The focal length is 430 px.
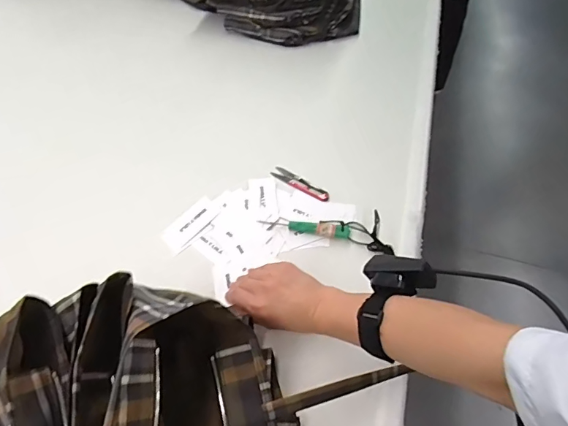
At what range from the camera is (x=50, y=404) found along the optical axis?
1.059ft

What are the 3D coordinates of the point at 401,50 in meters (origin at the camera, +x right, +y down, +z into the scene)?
(0.265, -0.366, 0.973)

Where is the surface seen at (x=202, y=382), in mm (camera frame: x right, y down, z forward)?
(-78, 163, 409)

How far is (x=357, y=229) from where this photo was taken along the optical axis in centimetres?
64.0

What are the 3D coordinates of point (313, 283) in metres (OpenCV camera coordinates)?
(0.033, 0.080, 0.489)

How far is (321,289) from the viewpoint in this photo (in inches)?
18.97

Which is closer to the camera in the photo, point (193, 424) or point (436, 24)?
point (193, 424)

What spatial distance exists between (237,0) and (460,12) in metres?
1.559

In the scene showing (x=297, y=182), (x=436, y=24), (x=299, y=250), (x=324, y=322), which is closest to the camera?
(x=324, y=322)

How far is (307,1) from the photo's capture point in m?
0.963

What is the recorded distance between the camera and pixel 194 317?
425mm

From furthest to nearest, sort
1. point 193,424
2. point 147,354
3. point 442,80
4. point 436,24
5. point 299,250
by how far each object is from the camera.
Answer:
point 442,80 → point 436,24 → point 299,250 → point 193,424 → point 147,354

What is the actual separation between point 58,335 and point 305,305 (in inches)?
9.40

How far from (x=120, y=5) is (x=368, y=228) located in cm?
92.9

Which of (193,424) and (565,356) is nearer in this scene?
(565,356)

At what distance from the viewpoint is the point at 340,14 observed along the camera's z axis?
101.2cm

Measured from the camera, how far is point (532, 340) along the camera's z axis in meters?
0.300

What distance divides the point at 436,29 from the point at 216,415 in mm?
1027

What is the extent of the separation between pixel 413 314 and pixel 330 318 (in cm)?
10.4

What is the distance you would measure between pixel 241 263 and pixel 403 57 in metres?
0.639

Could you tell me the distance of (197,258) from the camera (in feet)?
1.962

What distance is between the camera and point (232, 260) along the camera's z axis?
59.2 centimetres
